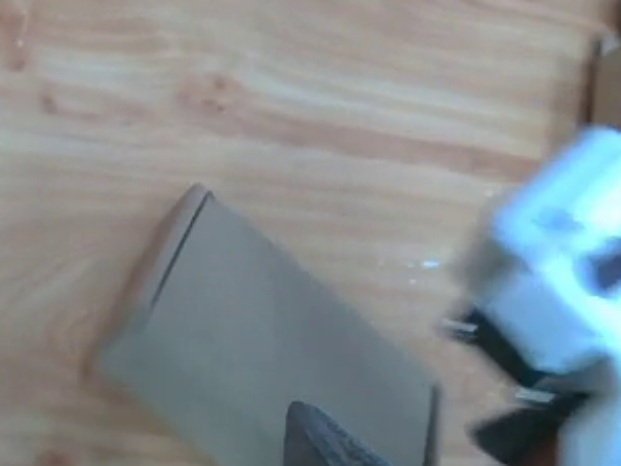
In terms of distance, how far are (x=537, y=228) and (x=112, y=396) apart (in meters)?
0.197

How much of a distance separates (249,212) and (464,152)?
4.92 inches

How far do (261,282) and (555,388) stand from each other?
0.558 feet

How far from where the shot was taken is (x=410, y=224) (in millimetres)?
426

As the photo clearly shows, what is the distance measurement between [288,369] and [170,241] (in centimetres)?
6.6

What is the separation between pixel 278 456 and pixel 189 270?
7.6 centimetres

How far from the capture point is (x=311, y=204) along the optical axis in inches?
15.76

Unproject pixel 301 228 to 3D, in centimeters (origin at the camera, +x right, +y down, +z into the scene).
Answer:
(-0.6, -0.1, 39.4)

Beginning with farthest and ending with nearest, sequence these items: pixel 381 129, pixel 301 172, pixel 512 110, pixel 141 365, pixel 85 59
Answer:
pixel 512 110
pixel 381 129
pixel 301 172
pixel 85 59
pixel 141 365

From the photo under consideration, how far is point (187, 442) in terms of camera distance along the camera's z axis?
339mm

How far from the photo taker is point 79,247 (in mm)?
338

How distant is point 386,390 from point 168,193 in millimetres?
118

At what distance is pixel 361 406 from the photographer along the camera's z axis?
0.351 metres

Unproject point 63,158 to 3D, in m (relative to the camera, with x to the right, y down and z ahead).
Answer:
(-0.097, -0.030, 0.344)

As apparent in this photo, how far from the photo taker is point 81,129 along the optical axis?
1.155 feet

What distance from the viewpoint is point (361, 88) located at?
432 millimetres

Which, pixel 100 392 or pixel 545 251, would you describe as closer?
pixel 545 251

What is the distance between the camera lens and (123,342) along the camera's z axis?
0.323 meters

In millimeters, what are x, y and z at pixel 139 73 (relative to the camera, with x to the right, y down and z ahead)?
(-72, -66, 373)

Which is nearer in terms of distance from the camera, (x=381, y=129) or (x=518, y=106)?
(x=381, y=129)

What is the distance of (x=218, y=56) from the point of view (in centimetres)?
39.5

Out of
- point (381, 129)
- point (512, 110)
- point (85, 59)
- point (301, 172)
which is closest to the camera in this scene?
point (85, 59)

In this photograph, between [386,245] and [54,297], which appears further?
[386,245]
